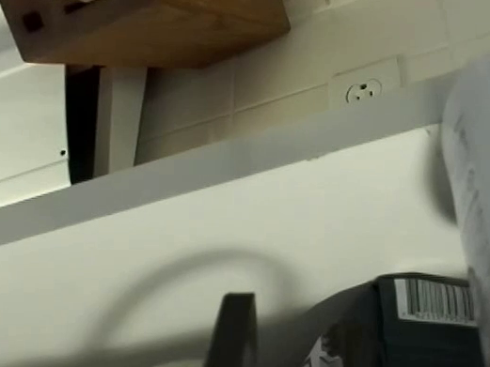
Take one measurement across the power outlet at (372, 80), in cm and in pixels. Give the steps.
Real size ~ 7.0 cm
Opposite edges: (329, 94), (400, 72)
Apparent size = sqrt((400 - 329)**2 + (94 - 72)**2) = 74 px
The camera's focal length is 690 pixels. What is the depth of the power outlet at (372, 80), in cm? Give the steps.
Distance from the camera = focal length * real size / apparent size = 690 * 7.0 / 74 = 65.3 cm
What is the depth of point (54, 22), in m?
0.472
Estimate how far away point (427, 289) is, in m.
0.265
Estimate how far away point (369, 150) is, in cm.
21.1
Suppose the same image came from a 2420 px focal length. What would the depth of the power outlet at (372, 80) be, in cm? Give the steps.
Distance from the camera = focal length * real size / apparent size = 2420 * 7.0 / 74 = 228.9 cm
